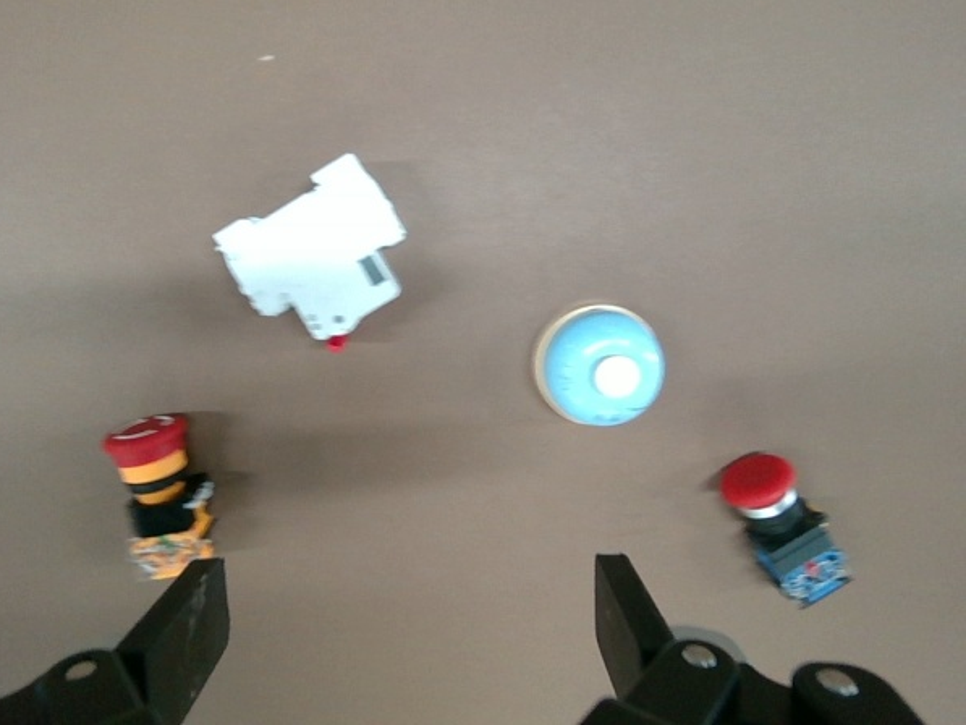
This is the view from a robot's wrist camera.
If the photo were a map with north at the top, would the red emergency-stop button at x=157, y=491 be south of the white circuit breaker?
yes
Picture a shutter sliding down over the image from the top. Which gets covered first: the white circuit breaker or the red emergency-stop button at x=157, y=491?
the white circuit breaker
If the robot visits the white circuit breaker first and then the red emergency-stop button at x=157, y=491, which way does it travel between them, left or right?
left
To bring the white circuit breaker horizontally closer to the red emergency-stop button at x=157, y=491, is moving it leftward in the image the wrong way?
no
